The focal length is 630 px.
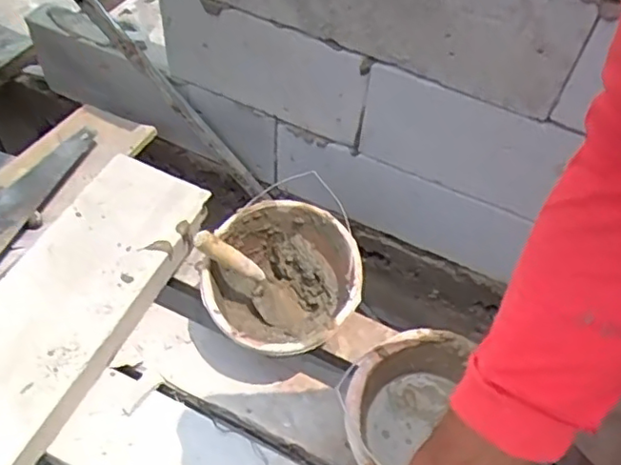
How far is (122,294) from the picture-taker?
99.2cm

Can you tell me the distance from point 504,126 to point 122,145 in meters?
0.74

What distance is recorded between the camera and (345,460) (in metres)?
0.97

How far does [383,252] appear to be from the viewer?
1352mm

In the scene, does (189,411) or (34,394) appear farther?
(189,411)

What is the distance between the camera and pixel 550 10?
31.51 inches

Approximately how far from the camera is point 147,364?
1.01m

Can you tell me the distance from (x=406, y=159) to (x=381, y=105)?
0.388ft

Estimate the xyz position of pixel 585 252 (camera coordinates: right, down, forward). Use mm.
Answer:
(152, 11, 348)

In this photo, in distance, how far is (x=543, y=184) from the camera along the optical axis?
3.401 ft

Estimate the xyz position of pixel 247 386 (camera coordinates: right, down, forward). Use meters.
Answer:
(-0.102, 0.247, 1.008)

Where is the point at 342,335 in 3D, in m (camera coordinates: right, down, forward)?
(0.055, 0.180, 1.092)

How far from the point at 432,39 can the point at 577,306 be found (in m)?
0.64

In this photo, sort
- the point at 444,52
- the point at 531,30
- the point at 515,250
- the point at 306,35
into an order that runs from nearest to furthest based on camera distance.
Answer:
the point at 531,30 → the point at 444,52 → the point at 306,35 → the point at 515,250

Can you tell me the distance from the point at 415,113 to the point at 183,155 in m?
0.55

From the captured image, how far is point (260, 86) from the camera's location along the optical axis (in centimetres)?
112.9

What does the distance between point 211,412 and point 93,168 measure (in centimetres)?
52.1

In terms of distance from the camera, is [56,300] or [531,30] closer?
[531,30]

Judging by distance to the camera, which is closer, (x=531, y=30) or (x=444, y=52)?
(x=531, y=30)

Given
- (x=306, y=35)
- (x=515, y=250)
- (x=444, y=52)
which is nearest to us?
(x=444, y=52)

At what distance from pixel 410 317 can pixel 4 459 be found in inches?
35.30

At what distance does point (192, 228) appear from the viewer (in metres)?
1.12

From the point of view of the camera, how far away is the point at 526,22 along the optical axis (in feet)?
2.69
